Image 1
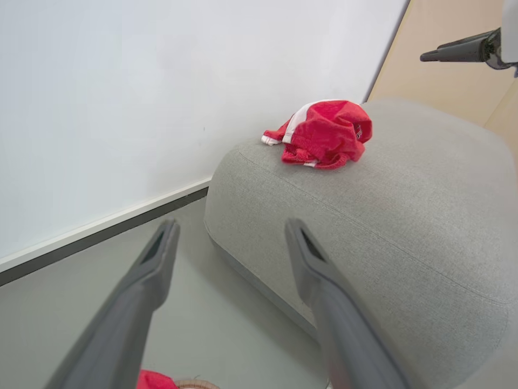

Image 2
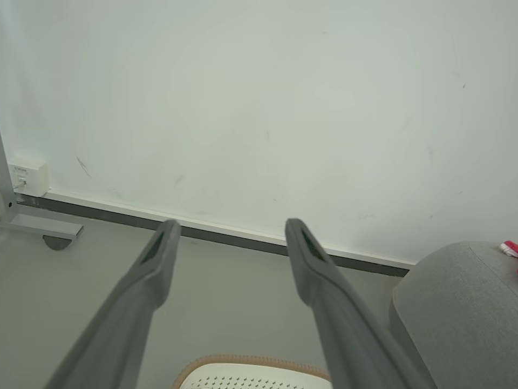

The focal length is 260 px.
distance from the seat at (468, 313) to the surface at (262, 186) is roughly 51.2 cm
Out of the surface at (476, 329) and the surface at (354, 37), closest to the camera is the surface at (476, 329).
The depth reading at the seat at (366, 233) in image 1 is 42.1 cm.
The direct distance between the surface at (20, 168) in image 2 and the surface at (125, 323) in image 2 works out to 80.8 cm.
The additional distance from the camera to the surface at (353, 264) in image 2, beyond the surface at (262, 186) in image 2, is 17.5 cm.
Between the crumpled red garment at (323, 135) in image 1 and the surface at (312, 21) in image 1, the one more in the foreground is the crumpled red garment at (323, 135) in image 1.
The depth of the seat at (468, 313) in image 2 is 51.3 cm.
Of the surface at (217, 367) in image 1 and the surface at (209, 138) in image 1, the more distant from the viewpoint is the surface at (209, 138) in image 1.
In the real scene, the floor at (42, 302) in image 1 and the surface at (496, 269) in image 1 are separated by 80.8 cm, point to point.
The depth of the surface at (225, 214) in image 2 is 78.8 cm.
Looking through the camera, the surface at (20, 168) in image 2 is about 60.4 cm away.
